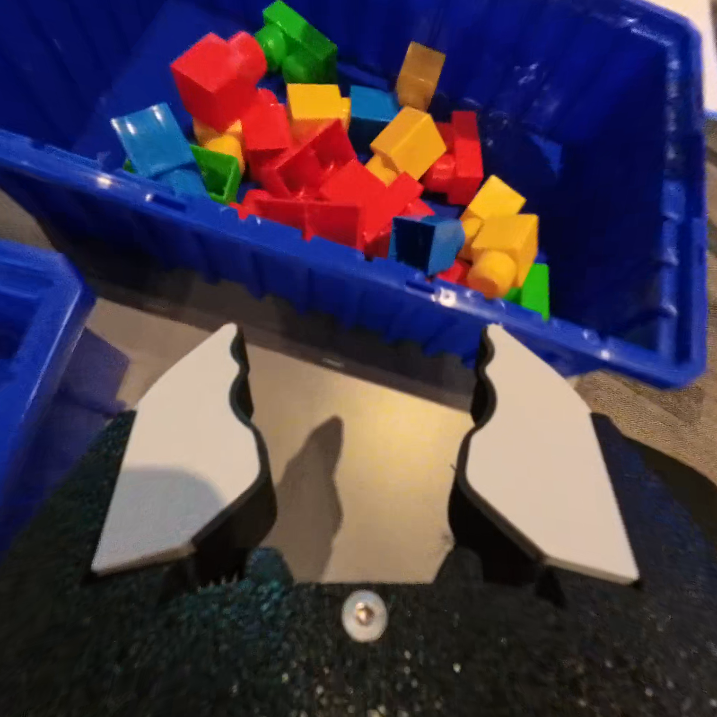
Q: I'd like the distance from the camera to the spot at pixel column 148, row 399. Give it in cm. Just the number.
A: 9.1
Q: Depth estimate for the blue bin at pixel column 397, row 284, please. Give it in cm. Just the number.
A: 17.6
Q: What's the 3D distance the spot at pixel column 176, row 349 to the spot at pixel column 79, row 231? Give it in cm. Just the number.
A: 9.8
